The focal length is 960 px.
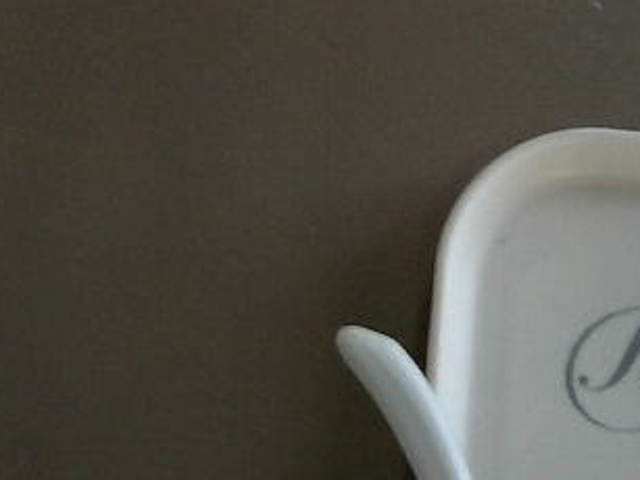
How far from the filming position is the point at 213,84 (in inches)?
9.22

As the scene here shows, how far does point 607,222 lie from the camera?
0.694 feet

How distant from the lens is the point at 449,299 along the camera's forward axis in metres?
0.20

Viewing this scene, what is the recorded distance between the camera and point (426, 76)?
22.8 centimetres

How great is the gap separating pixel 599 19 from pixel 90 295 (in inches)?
5.35

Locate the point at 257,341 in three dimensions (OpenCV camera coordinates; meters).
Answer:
(-0.014, 0.022, 0.217)

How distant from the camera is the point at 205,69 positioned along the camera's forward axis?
0.24 m

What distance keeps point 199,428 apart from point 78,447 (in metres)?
0.03

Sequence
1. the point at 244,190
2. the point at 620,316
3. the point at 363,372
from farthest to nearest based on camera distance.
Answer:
1. the point at 244,190
2. the point at 620,316
3. the point at 363,372

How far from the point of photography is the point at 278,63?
23.4cm

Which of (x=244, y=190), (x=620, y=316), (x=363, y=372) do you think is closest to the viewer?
(x=363, y=372)

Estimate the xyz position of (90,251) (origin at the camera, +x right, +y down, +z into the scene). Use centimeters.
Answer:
(-5.2, 0.2, 22.7)

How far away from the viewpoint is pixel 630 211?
0.21m

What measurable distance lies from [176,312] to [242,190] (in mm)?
31

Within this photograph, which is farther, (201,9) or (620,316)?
(201,9)

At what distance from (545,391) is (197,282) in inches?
3.18

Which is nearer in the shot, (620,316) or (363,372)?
(363,372)

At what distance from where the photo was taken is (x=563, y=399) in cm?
20.3

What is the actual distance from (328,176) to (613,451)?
0.288ft

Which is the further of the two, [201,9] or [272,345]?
[201,9]

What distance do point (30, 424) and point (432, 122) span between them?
0.11m

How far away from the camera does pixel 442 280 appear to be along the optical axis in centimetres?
20.0

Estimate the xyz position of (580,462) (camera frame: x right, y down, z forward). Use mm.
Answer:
(55, 47, 200)
